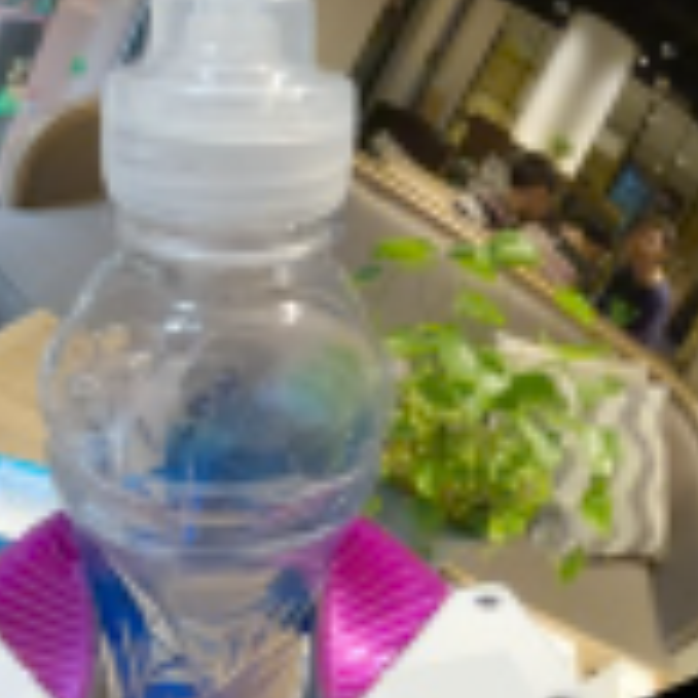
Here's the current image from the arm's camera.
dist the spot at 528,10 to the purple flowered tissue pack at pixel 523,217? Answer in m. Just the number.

no purple flowered tissue pack in view

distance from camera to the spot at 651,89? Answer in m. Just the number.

5.40

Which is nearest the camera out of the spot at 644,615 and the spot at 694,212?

spot at 644,615

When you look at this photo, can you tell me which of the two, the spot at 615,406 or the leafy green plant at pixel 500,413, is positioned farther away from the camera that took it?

spot at 615,406

